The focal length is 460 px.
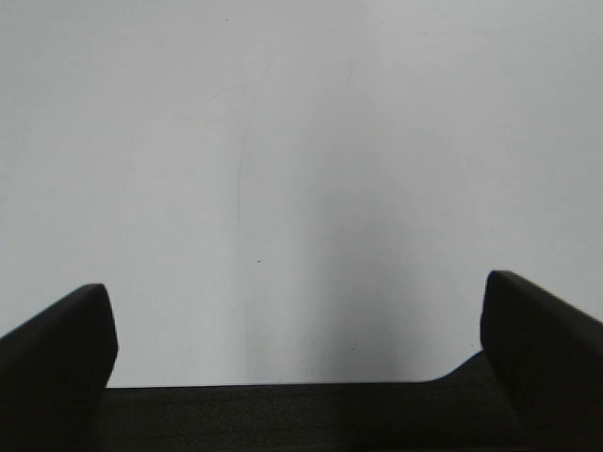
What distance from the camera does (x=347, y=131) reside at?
0.381 metres

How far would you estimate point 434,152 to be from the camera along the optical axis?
0.375 m

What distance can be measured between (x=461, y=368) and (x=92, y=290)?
0.289 m

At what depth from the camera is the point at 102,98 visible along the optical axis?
1.285 feet

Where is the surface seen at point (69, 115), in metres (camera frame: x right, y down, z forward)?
(-0.190, -0.074, 0.387)

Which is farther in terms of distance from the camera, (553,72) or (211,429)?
(553,72)

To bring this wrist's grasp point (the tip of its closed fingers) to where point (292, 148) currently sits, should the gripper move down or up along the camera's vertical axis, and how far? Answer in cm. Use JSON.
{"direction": "up", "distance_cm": 7.8}

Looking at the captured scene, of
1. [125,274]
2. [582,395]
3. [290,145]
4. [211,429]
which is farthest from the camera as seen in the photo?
[290,145]

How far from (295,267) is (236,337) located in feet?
0.214

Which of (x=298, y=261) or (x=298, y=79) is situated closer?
(x=298, y=261)

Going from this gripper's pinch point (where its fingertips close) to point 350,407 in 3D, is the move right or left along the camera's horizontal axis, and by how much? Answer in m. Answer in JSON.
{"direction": "right", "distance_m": 0.035}

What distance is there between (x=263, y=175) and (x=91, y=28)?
205 millimetres

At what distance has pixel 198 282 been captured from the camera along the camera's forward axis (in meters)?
0.347

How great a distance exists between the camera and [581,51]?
398mm

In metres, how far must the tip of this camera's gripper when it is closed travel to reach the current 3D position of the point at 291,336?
0.224

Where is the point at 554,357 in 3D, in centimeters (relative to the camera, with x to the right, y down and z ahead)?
(5.0, 3.0, 9.3)

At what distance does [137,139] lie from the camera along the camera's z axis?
14.98 inches

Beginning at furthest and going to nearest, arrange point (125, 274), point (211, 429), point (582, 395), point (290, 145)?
point (290, 145) > point (125, 274) > point (211, 429) > point (582, 395)

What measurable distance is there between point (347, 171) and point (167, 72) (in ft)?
0.576

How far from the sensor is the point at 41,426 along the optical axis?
89 millimetres

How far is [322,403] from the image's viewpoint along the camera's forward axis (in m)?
0.320

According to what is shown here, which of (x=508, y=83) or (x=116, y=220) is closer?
(x=116, y=220)

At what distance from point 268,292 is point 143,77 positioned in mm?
211

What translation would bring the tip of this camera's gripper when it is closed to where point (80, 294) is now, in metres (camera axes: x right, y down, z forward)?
(-0.051, -0.011, -0.012)

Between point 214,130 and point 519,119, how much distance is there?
0.818 feet

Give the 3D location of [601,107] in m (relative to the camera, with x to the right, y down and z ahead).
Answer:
(0.246, -0.080, 0.384)

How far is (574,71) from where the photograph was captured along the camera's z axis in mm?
393
